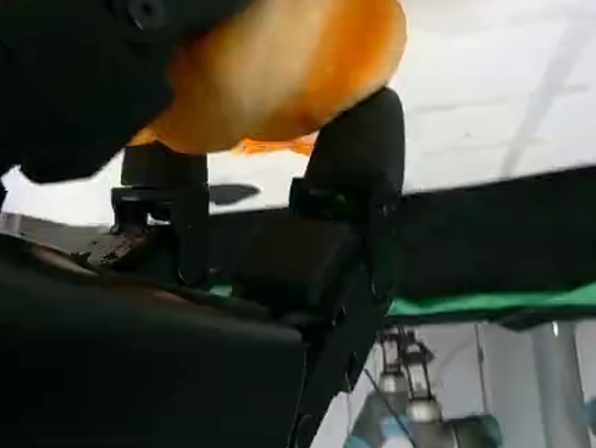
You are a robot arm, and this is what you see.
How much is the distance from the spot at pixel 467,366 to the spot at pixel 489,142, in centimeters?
approx 157.9 cm
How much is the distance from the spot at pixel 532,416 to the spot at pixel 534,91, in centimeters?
approx 170.3 cm
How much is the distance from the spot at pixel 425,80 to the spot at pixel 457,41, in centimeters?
approx 3.8 cm
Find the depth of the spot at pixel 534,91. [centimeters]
Roughly 27.4 cm from the viewpoint.
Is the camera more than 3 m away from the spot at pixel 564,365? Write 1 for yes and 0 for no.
0
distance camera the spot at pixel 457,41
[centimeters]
Around 21.9 cm.
